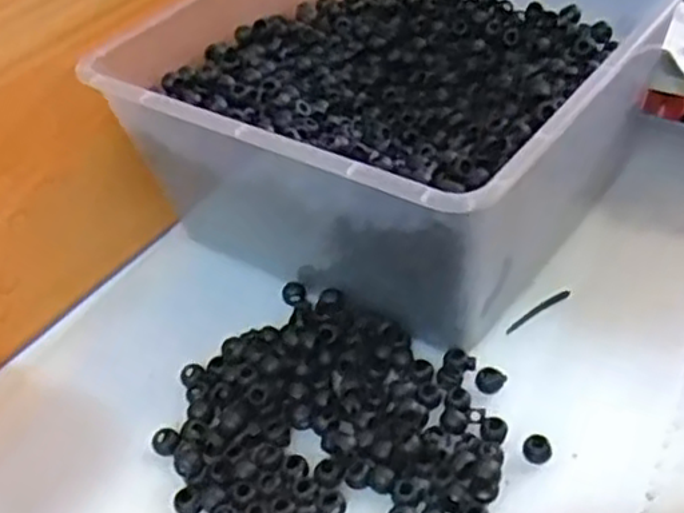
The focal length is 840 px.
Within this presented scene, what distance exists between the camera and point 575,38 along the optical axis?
0.605 m

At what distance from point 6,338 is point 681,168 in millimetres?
496

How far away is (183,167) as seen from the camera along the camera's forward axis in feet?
1.802

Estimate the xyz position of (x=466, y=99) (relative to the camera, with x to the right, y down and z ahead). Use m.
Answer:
(0.090, -0.112, 0.602)

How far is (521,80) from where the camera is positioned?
1.934 feet

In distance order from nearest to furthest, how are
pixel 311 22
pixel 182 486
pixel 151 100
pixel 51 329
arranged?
pixel 182 486, pixel 151 100, pixel 51 329, pixel 311 22

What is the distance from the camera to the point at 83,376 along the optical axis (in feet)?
1.735

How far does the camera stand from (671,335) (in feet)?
1.678

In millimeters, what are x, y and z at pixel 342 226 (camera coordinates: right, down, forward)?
(1, -17, 481)

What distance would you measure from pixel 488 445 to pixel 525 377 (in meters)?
0.056

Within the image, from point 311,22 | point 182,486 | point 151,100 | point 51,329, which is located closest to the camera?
point 182,486

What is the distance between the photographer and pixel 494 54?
631 mm

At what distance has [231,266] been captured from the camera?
595mm

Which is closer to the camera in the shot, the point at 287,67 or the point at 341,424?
the point at 341,424

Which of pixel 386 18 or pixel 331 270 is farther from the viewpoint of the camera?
pixel 386 18

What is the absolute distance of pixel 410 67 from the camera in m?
0.648

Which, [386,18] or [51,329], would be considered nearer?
[51,329]

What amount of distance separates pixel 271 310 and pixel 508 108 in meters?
0.204

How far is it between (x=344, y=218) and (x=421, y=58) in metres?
0.227

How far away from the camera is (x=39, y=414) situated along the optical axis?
1.657 ft

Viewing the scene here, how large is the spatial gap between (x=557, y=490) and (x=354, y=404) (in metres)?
0.122

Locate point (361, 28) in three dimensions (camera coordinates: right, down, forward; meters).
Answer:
(0.016, -0.176, 0.662)

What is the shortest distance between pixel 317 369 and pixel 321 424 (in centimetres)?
4.1
